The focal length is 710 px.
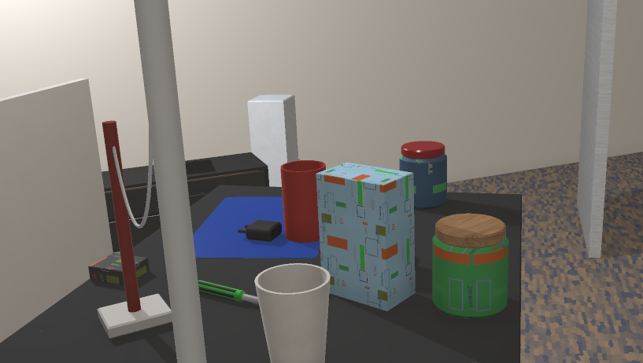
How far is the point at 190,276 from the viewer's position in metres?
0.61

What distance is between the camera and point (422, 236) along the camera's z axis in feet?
3.58

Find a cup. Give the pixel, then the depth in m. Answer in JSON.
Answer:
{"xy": [294, 315], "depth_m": 0.674}

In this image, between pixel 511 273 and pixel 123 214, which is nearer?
pixel 123 214

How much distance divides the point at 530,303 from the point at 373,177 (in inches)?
74.37

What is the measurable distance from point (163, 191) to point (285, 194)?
1.643ft

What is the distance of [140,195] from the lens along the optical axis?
91.54 inches

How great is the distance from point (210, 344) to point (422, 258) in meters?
0.35

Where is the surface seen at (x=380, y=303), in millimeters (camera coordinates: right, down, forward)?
(71, 148, 855)

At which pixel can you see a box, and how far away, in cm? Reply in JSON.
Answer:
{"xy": [113, 269], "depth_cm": 96.9}

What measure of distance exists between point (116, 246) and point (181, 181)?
1.85 meters

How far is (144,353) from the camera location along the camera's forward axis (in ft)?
2.58

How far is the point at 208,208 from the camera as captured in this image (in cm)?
127.6

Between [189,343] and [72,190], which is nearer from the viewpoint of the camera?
[189,343]

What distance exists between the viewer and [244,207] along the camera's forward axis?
4.177 ft

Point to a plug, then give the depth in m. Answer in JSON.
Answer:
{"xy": [262, 230], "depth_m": 1.092}

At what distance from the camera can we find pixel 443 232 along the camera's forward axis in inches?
31.97

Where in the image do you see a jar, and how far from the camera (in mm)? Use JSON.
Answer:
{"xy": [426, 172], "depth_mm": 1186}

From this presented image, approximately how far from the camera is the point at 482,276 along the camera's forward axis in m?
0.80

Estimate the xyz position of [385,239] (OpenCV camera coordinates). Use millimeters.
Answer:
(74, 67, 826)

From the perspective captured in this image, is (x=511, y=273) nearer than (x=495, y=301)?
No
